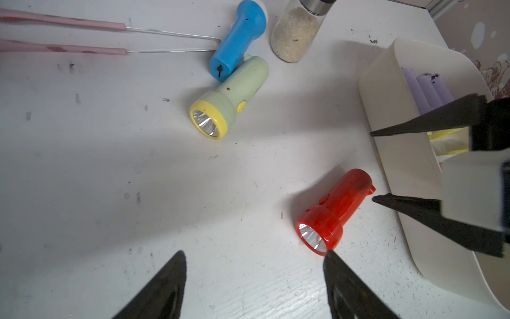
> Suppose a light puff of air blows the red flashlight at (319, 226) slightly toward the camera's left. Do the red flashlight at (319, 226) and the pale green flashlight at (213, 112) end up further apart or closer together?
closer together
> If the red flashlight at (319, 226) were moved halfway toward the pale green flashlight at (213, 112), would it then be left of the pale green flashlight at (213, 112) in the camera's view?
no
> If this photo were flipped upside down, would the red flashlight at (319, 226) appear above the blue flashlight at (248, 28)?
yes
